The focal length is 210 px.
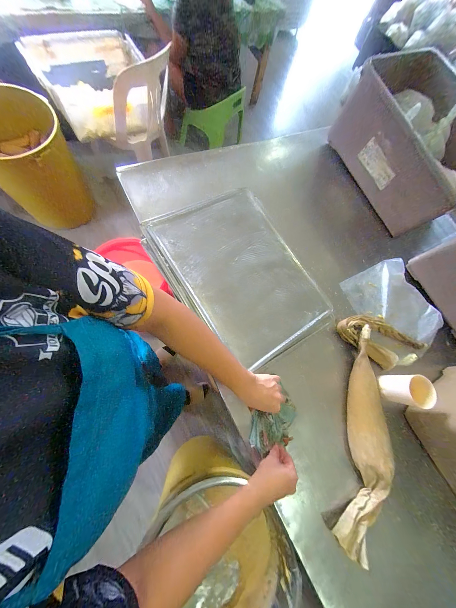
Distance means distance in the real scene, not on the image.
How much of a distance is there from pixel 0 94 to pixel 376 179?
1753mm

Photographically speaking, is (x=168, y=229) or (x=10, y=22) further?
(x=10, y=22)

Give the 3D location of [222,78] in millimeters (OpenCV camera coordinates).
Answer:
(-41, -1532, 1423)

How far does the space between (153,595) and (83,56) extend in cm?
193.5

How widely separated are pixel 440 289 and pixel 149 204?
980 mm

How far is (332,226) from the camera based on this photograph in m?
0.916

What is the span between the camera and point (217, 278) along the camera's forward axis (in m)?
0.550

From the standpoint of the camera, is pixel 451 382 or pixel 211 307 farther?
pixel 451 382

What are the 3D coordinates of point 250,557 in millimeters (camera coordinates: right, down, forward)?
(74, 855, 706)

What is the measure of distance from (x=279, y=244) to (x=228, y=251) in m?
0.157

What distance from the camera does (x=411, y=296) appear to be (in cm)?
72.8

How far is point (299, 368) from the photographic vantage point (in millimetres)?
583

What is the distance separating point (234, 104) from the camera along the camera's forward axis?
1.599m

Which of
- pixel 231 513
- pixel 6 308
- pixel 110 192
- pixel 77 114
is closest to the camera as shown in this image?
pixel 6 308

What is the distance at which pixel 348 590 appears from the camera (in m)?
0.508

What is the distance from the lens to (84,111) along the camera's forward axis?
41.53 inches

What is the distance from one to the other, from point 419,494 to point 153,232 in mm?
1073

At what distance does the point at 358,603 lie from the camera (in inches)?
19.46

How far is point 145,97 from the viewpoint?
3.545ft

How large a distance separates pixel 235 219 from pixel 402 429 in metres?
0.795

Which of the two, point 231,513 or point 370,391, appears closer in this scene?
point 231,513

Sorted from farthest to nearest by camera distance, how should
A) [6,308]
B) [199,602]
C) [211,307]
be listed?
[199,602] > [211,307] > [6,308]

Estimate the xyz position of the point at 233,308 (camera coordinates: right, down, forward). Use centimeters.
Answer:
(1.5, 1.3, 54.0)
